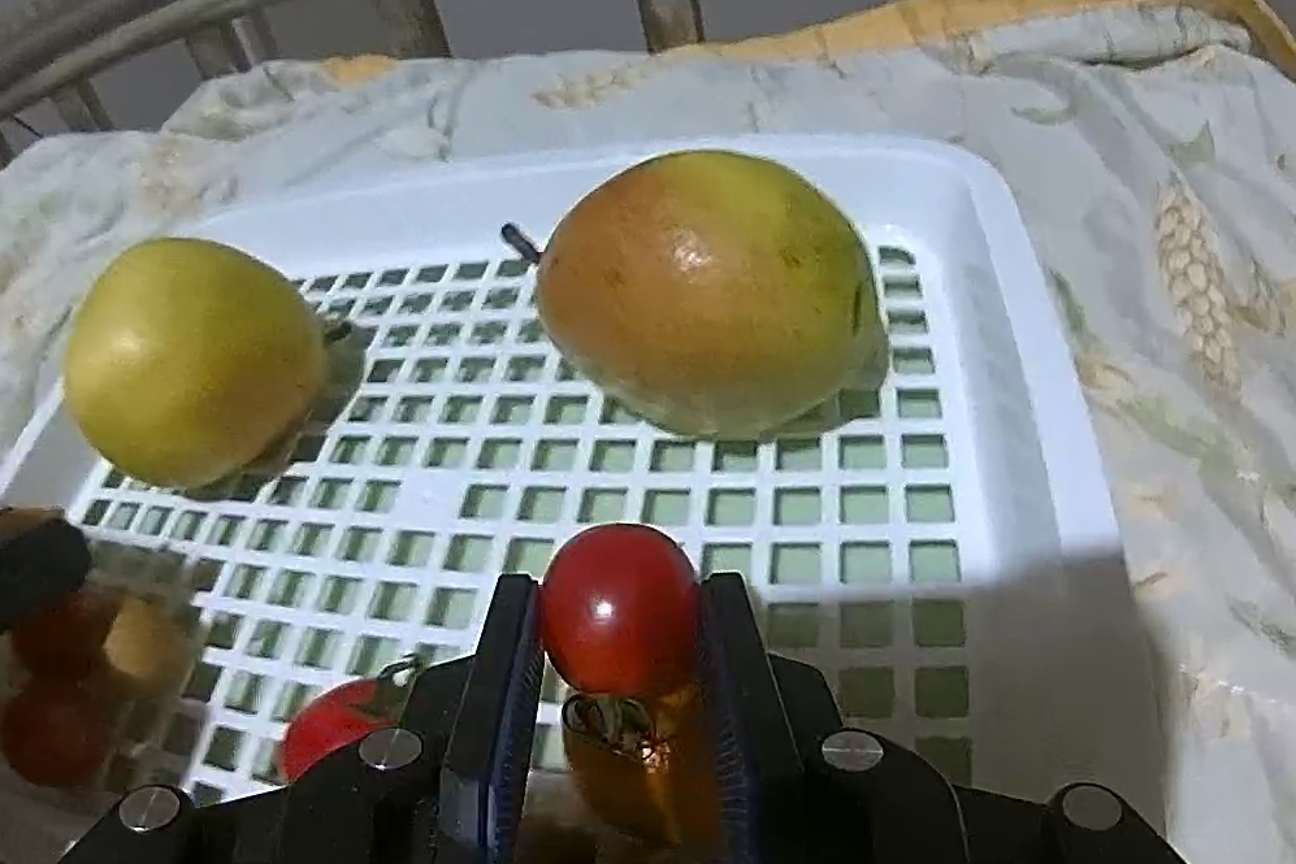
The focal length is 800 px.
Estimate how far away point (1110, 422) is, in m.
0.174
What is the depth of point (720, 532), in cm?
18.2
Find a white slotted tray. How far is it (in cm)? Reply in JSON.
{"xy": [930, 543], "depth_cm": 16.7}
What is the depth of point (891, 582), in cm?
16.3
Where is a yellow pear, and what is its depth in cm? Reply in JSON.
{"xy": [706, 285], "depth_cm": 15.9}
